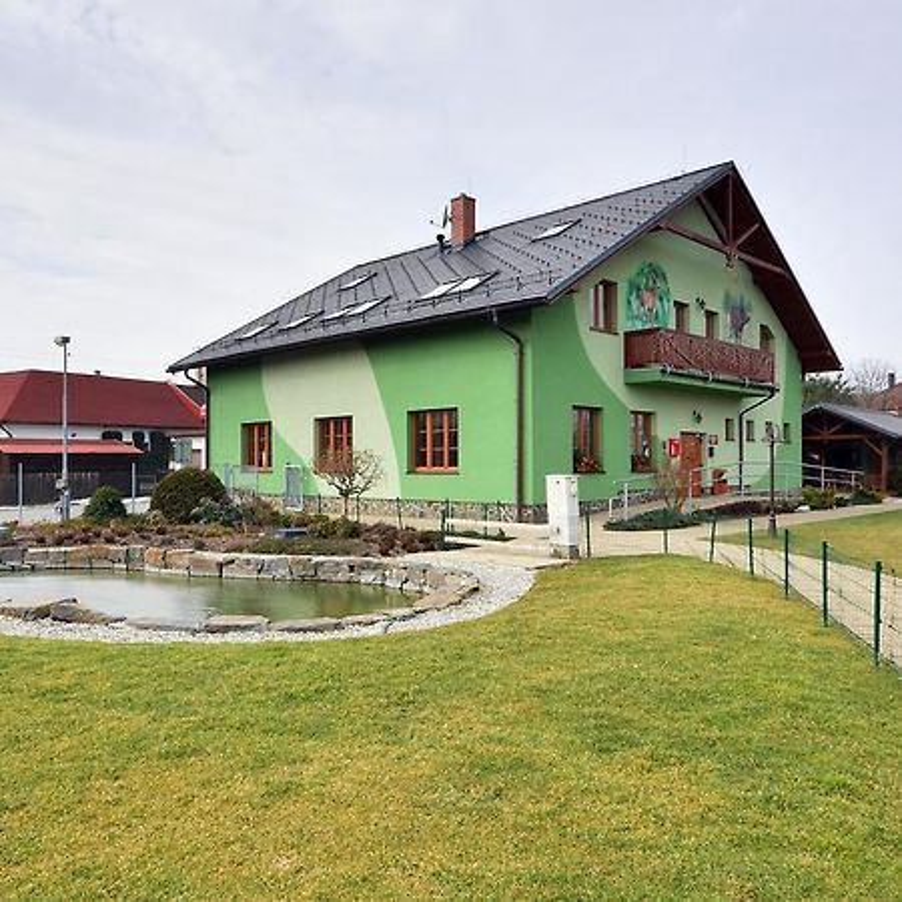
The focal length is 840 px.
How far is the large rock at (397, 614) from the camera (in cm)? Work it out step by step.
Edges: (383, 616), (416, 611)
Actual span: about 32.1 cm
Span in pixels = sqrt((416 - 383)^2 + (616 - 611)^2) = 33 px
Distance from the camera = focal length * actual span / span in pixels = 840 * 32.1 / 33 = 817.1 cm
